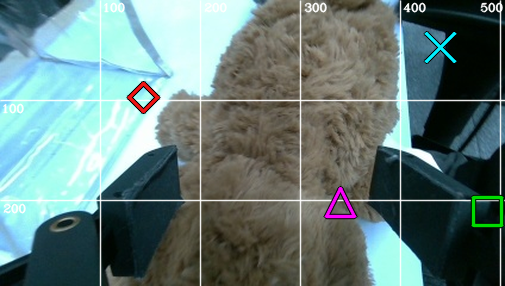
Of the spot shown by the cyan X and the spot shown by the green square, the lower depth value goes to the spot shown by the green square.
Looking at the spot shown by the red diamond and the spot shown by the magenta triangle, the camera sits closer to the spot shown by the magenta triangle.
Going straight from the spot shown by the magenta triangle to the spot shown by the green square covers 68 mm.
